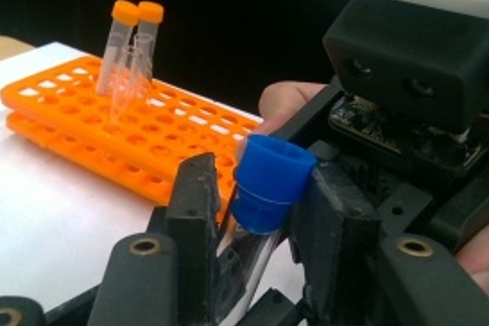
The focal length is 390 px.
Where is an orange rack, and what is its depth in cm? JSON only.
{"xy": [174, 126], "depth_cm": 33.8}
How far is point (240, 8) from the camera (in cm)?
99.9
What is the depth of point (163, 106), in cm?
36.1
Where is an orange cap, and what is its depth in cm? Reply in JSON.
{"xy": [124, 9], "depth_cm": 30.6}
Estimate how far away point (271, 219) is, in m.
0.092
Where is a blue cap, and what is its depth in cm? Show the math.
Position in the image: (274, 169)
Endpoints: (247, 228), (285, 142)
Size in pixels = √((285 − 247)² + (228 − 142)²) = 94 px
Physical size ≈ 2.3 cm
Depth = focal length × physical size ÷ size in pixels = 390 × 2.3 ÷ 94 = 9.5 cm
